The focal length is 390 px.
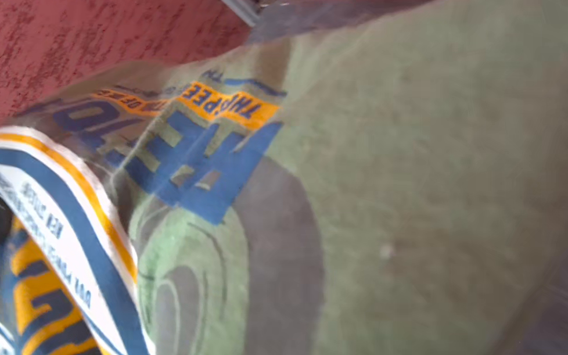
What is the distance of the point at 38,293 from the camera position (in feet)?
0.438

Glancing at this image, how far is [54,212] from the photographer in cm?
13.5

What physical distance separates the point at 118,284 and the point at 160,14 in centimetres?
43.9

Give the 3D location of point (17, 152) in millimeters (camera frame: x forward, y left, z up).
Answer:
(147, 115, 10)

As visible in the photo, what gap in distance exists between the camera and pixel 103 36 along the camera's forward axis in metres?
0.435

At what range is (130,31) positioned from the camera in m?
0.455

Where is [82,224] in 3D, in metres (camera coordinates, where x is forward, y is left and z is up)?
(0.128, 0.072, -0.016)

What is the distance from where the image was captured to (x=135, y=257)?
4.46 inches

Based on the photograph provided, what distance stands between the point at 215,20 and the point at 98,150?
43.2 cm

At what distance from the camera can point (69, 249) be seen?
129mm

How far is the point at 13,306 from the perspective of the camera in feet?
0.443

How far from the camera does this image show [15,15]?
368mm

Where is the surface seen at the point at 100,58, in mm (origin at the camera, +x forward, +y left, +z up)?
(439, 225, 138)

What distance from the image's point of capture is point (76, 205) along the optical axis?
5.13 inches
